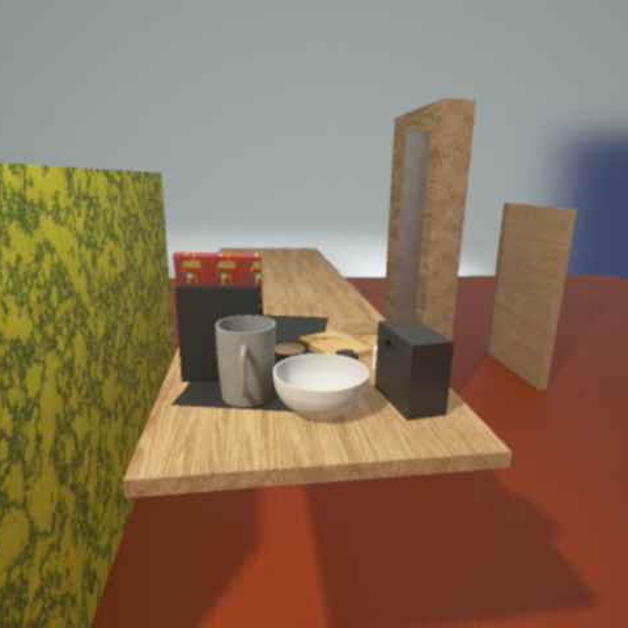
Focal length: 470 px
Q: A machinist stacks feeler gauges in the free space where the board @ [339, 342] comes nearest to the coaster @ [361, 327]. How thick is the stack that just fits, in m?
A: Approximately 0.043 m
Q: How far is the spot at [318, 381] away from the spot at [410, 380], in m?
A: Approximately 0.169 m
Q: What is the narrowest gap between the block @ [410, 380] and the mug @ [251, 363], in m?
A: Approximately 0.174 m
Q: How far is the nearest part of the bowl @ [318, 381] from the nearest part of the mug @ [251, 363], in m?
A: Approximately 0.010 m
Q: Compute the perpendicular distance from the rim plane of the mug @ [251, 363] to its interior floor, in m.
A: Approximately 0.121 m
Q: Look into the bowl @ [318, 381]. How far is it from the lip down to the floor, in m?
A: Approximately 0.061 m
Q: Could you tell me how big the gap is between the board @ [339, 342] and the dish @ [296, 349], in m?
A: Approximately 0.016 m
